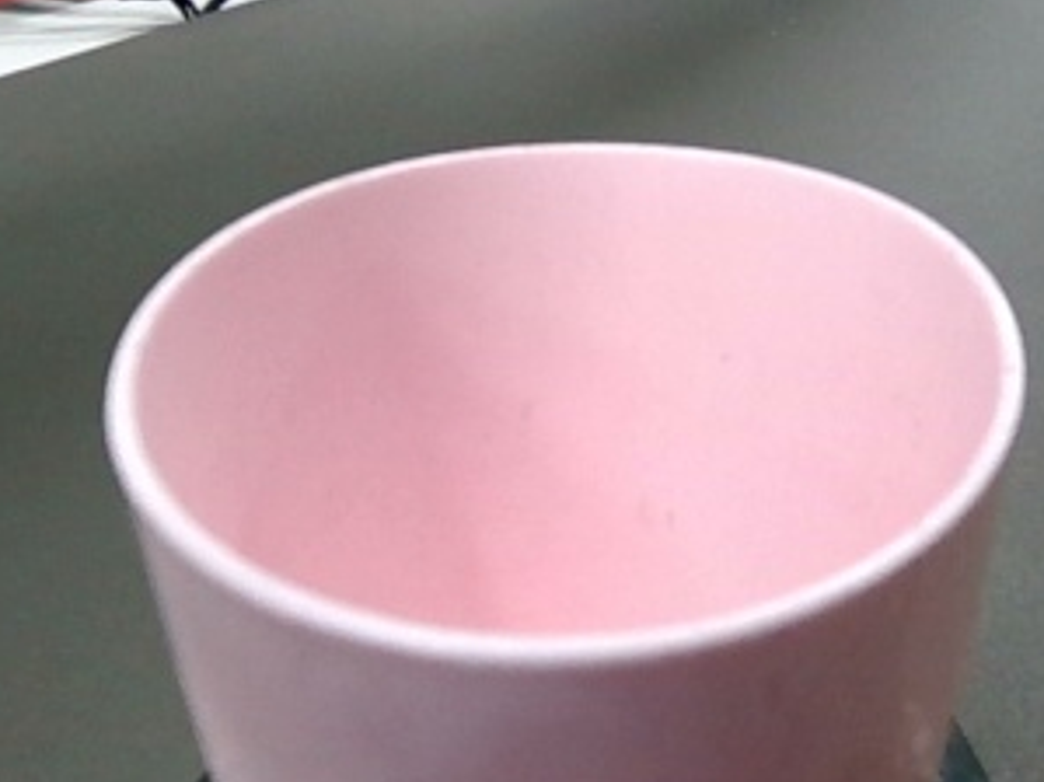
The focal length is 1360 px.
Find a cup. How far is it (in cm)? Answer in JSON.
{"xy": [560, 476], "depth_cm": 14.8}
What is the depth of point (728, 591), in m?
0.149
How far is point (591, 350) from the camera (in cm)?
14.3
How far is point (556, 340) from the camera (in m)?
0.142
